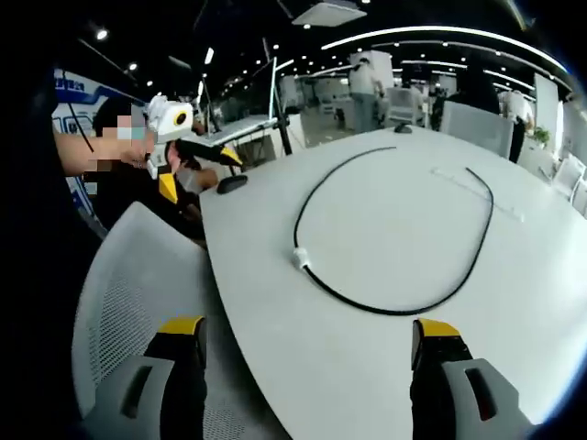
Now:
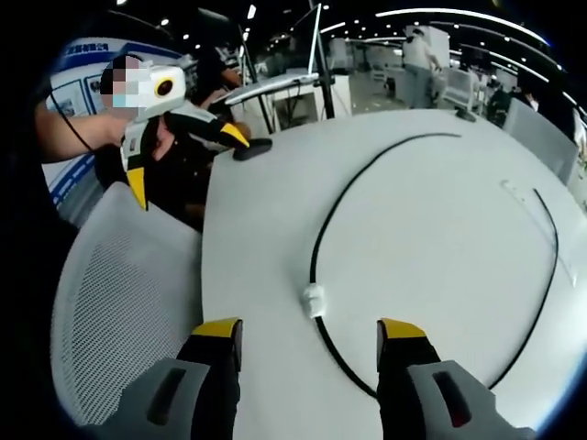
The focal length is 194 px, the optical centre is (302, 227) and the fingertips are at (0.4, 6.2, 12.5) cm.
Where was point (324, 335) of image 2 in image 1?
[311, 275]
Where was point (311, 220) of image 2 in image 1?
[287, 220]
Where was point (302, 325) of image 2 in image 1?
[294, 276]
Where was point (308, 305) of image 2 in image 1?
[297, 261]
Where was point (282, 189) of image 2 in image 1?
[262, 206]
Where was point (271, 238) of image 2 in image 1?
[261, 236]
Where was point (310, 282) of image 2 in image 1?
[295, 248]
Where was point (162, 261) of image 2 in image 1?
[178, 265]
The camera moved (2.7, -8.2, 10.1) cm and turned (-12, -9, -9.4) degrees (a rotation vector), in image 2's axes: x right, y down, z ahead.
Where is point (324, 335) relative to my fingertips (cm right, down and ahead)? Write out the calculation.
In image 1: (311, 275)
Lens distortion: too large to triangulate
Depth: about 15.5 cm
Right of the camera: about 2.0 cm
Down from the camera: about 9.8 cm
Offset = (right, down, depth) - fingertips = (2.0, 9.8, 15.5) - (0.4, 6.2, 12.5) = (1.6, 3.6, 3.0) cm
Is that point where the fingertips would close? no
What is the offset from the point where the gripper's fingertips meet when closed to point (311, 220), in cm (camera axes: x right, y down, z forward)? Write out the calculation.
In image 1: (287, 220)
Lens distortion: small
Without the rotation = (287, 220) rotated by (12, 9, 9.4) degrees = (322, 179)
Shift in y = 179 - 220 = -41 px
Pixels from centre = 179 - 227 = -48 px
Depth = (focal length * move down - pixels from centre * move ahead) / shift = (194 * (-8.2) - (-48) * 10.1) / (-41) = (-1590.8 - (-484.8)) / (-41) = -1106 / (-41) = 27.0 cm
Right of the camera = (x - centre x) * depth / focal length = (311 - 302) * 27.0 / 194 = 1.3 cm
Down from the camera = (y - centre y) * depth / focal length = (220 - 227) * 27.0 / 194 = -1.0 cm
Offset = (right, down, depth) - fingertips = (1.3, -1.0, 27.0) - (0.4, 6.2, 12.5) = (0.9, -7.2, 14.5) cm
Is that point where the fingertips would close? no
